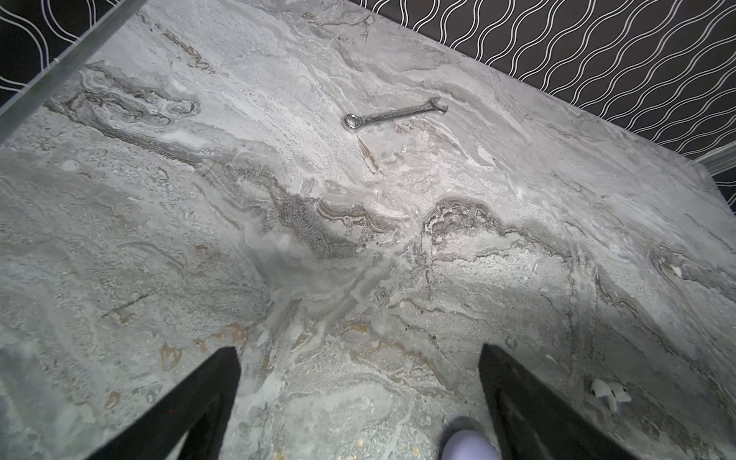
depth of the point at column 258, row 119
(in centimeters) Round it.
28 cm

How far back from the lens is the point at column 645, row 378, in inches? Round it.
12 in

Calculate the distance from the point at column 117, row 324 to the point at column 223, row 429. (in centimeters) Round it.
15 cm

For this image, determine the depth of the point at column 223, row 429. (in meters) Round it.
0.09 m

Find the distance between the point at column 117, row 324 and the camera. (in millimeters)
178 mm

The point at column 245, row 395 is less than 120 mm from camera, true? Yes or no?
No

